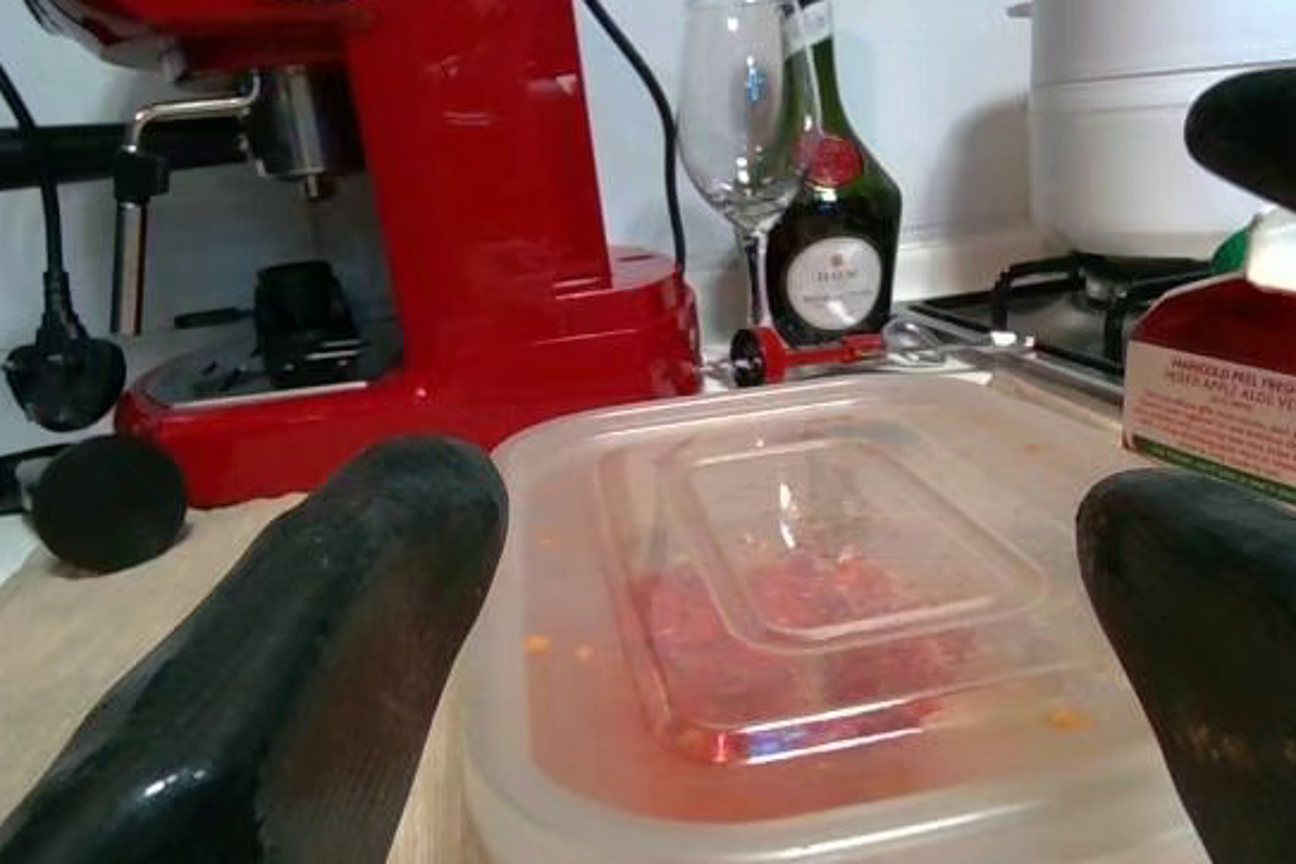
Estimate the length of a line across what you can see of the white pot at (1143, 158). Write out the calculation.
Real span ≈ 9.3 cm
Edge pixels: (1136, 77), (1152, 255)
Span in the image = √((1152 − 1136)² + (255 − 77)²) = 179 px
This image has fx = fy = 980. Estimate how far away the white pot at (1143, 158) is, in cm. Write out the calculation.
Depth = focal length × real span / span in the image = 980 × 9.3 / 179 = 50.9 cm
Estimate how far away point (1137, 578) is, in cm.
9.0
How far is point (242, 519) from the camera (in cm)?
39.3
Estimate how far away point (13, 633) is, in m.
0.309
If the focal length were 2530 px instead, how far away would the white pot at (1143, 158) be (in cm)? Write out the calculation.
Depth = focal length × real span / span in the image = 2530 × 9.3 / 179 = 131.4 cm
